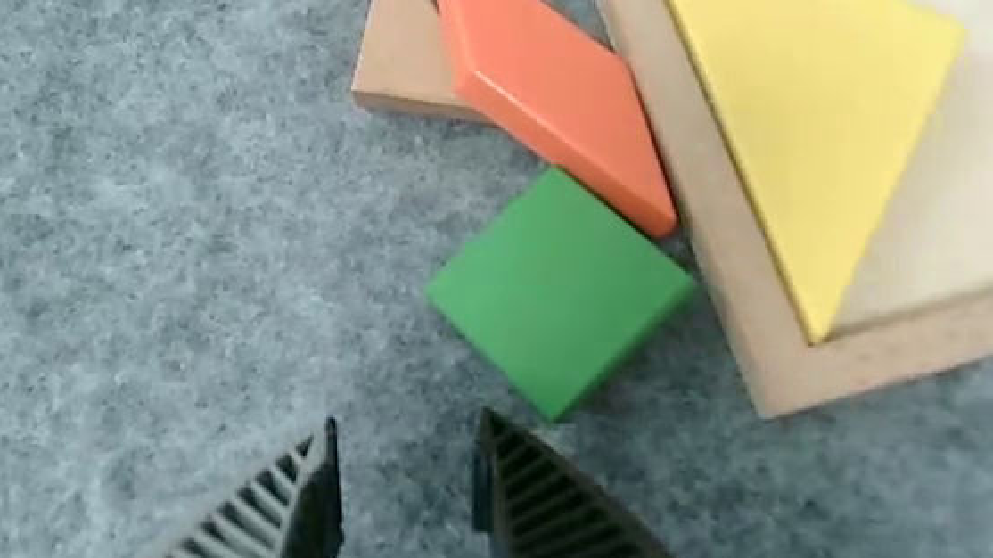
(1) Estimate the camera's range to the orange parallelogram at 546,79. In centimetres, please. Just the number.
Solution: 14.6
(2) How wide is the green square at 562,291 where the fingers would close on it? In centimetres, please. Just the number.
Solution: 3.3
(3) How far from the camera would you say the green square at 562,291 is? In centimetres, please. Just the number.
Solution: 13.5
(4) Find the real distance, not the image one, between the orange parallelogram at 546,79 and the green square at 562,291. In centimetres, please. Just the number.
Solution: 4.0
